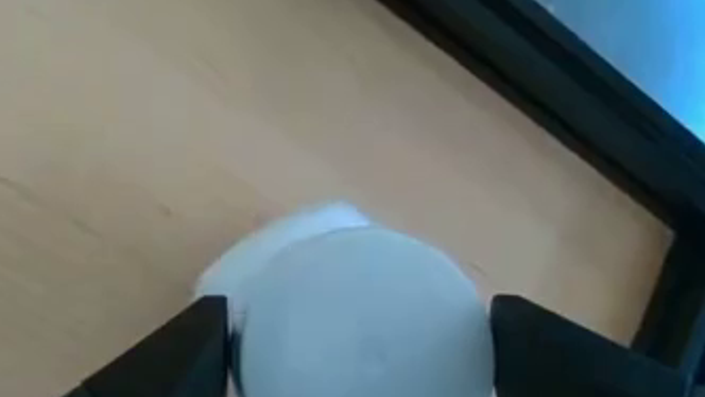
<question>Give the depth of the round cap near column 251, row 372 relative to the camera. Use inches.</question>
<answer>3.7</answer>
<question>Give the depth of the white bottle near column 364, row 359 relative to the camera. Use inches.</question>
<answer>3.9</answer>
<question>Give the depth of the point at column 551, row 209 relative to the camera. Use inches.</question>
<answer>9.0</answer>
<question>Give the depth of the point at column 393, row 317 relative to the camera. Use inches.</question>
<answer>3.9</answer>
<question>Give the depth of the point at column 678, row 353 relative to the camera. Use inches.</question>
<answer>8.9</answer>
